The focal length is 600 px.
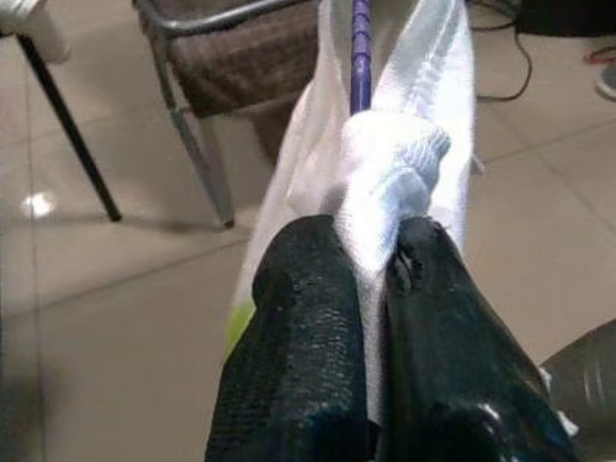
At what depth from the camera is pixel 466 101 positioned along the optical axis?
0.141 meters

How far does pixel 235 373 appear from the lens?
6.4cm

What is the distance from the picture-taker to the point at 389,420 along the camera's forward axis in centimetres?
6.8

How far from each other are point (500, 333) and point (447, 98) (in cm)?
8.8

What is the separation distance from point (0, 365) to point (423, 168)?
0.252 m

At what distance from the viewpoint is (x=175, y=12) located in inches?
39.99

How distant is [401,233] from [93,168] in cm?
115.2

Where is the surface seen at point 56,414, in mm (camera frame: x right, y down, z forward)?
(-417, 303, 979)

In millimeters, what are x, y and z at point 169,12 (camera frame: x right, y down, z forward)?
(-247, -386, 1016)

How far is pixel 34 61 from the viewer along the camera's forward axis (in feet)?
3.024

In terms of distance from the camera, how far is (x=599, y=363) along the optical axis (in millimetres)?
417

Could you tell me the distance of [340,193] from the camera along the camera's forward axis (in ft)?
0.282

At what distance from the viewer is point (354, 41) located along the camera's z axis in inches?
4.93

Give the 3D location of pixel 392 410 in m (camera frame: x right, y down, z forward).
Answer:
(0.009, 0.020, 0.066)

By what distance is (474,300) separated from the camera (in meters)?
0.068
